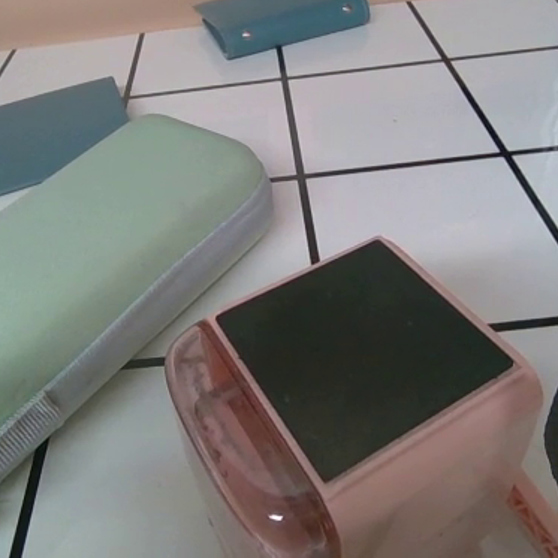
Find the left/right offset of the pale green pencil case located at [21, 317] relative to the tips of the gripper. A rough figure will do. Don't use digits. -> Three inches to the left.
